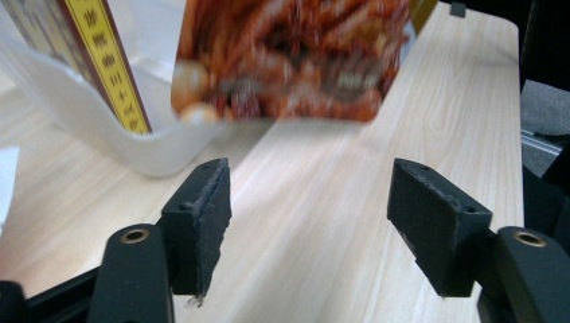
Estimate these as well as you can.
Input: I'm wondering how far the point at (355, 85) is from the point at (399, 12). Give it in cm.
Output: roughly 5.0cm
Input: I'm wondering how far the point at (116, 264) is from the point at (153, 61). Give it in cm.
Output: roughly 27.7cm
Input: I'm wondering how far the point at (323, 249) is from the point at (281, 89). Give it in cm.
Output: roughly 10.3cm
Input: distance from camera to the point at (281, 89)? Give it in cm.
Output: roughly 18.2cm
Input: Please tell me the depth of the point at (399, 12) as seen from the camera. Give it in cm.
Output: roughly 17.2cm
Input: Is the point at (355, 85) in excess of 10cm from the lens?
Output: yes
